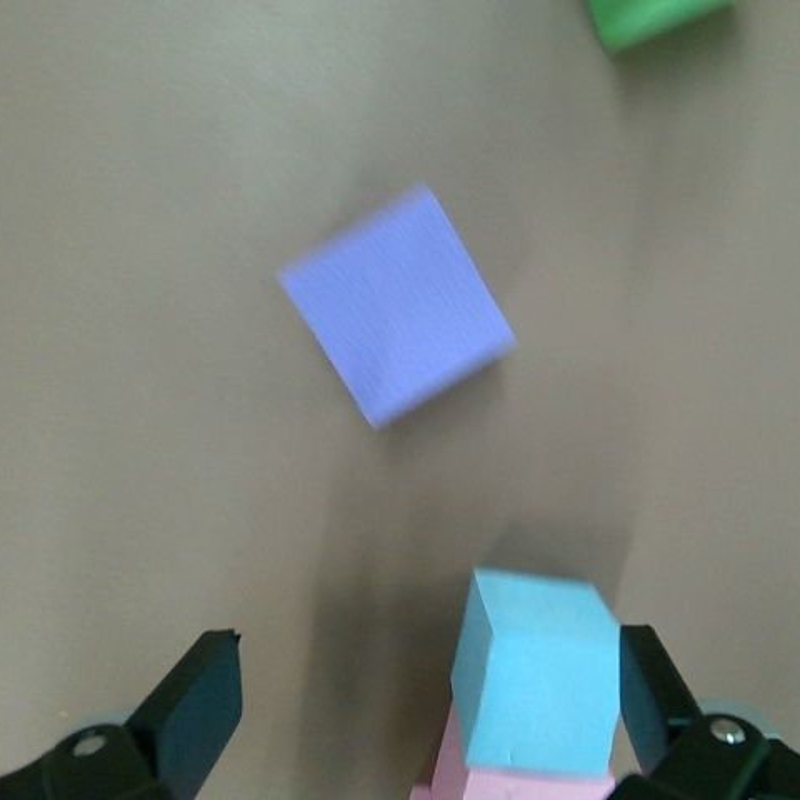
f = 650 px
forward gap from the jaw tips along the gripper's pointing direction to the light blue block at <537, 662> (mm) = 88
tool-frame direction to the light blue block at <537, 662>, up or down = down
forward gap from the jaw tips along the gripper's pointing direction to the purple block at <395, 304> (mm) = 77
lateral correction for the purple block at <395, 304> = left
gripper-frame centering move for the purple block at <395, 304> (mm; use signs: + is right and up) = -16, 87
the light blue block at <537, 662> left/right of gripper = right
